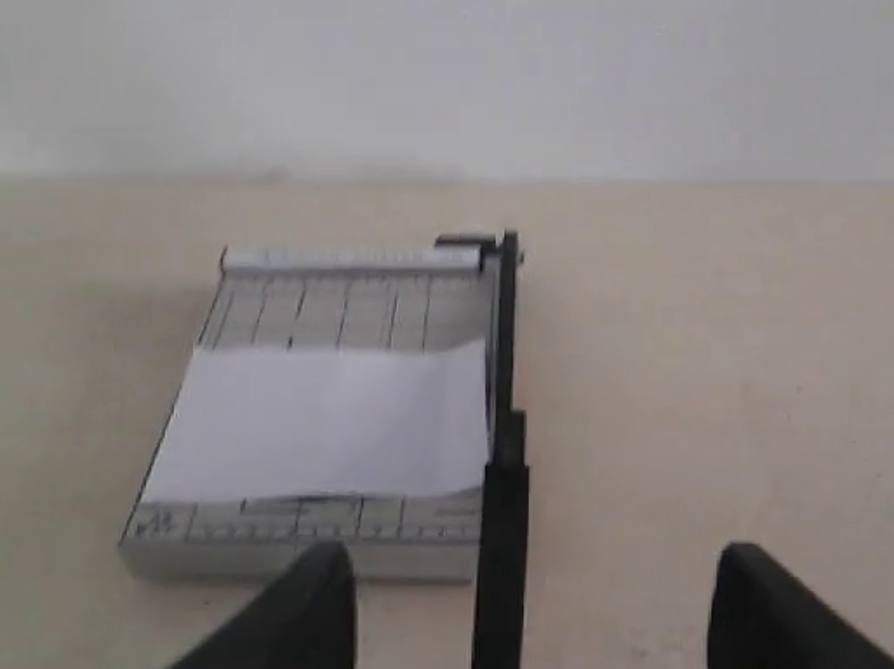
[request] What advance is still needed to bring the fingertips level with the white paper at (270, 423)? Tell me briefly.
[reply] Still 12.6 inches.
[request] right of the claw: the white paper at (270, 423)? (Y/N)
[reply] N
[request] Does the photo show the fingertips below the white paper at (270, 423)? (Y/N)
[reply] Y.
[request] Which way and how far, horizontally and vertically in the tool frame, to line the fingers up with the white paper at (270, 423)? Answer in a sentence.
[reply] Move the gripper 5.4 inches to the left and 4.3 inches down.
